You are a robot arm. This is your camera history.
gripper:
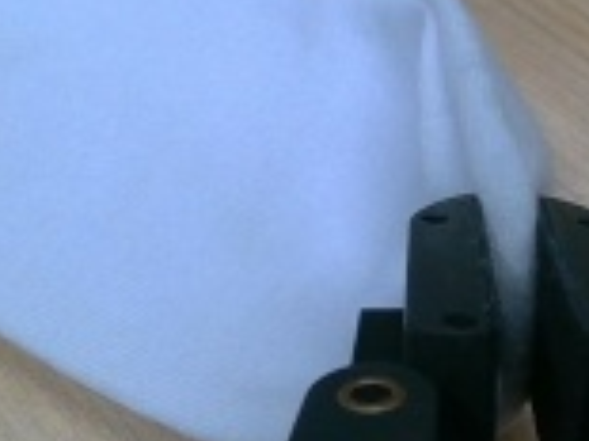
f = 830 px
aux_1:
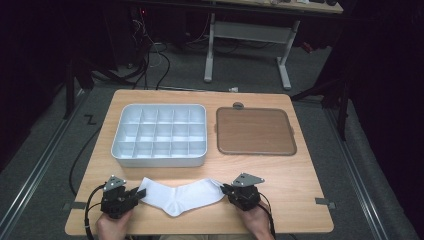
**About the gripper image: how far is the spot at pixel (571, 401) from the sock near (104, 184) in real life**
Roughly 0.087m.

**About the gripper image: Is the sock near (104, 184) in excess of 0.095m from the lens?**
Yes.

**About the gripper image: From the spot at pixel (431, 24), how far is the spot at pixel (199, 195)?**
Roughly 0.048m.

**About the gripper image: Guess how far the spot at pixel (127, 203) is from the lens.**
Roughly 0.134m.

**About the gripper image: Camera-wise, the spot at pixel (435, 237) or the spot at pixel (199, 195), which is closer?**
The spot at pixel (435, 237).

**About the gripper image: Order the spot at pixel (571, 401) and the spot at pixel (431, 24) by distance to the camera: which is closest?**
The spot at pixel (571, 401).

